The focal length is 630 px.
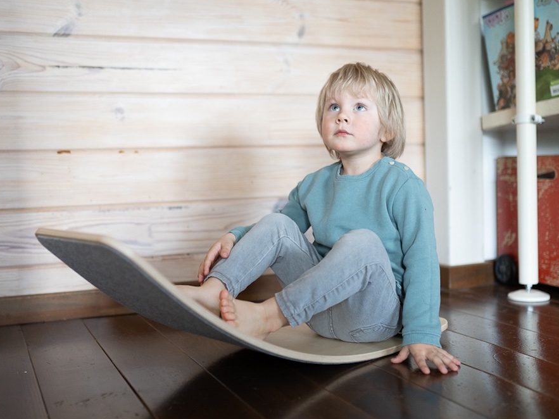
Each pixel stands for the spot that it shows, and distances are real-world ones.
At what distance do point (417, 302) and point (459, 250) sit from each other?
759 millimetres

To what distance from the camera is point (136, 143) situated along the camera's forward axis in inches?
60.5

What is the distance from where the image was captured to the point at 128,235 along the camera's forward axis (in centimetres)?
154

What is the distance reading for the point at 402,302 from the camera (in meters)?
1.11

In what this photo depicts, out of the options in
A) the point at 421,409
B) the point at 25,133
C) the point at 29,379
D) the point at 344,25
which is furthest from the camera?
the point at 344,25

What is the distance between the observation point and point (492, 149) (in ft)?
5.84

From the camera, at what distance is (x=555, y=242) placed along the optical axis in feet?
5.23

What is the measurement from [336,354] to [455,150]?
0.87 metres

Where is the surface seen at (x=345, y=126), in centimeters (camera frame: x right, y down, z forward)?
(12, -15, 115)

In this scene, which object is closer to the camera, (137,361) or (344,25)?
(137,361)

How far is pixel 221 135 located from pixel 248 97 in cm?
12

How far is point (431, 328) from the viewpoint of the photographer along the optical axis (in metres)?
1.01

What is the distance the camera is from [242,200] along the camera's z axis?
64.5 inches

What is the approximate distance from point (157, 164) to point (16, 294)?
17.5 inches

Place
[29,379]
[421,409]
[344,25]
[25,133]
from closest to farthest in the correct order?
[421,409], [29,379], [25,133], [344,25]

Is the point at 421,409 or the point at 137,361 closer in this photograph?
the point at 421,409

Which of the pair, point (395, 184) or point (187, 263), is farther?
point (187, 263)

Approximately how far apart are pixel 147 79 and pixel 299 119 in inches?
16.1

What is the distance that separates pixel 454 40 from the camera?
1.71 metres

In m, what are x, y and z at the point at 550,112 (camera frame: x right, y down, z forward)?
(0.65, -0.23, 1.49)

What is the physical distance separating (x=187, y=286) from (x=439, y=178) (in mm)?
940

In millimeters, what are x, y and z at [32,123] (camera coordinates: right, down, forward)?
(-569, -199, 1453)

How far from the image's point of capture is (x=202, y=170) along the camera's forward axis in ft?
5.24
